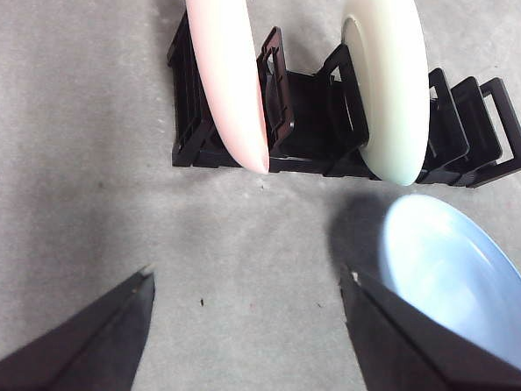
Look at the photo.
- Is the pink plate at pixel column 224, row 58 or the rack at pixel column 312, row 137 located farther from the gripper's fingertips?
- The rack.
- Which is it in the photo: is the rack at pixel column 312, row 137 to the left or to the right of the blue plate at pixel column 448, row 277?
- Left.
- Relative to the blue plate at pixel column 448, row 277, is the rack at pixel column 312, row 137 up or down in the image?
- Up.
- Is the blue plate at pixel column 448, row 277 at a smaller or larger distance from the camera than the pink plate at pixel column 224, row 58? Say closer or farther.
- Farther.
